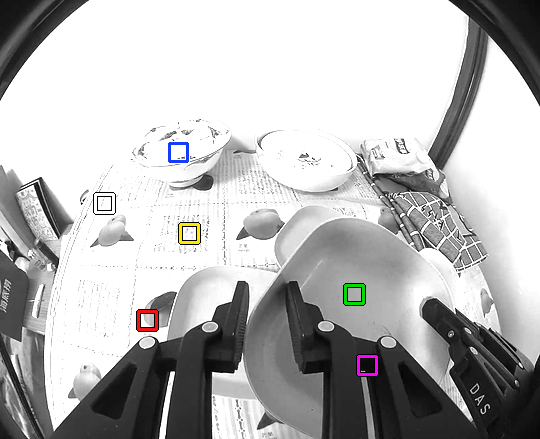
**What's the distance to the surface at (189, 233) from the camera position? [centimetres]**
28.5

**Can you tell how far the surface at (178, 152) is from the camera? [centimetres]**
37.3

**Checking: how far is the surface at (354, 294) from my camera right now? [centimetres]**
14.3

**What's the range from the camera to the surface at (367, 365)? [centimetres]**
6.4

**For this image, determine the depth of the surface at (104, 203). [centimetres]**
30.1

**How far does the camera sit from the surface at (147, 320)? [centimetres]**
20.1

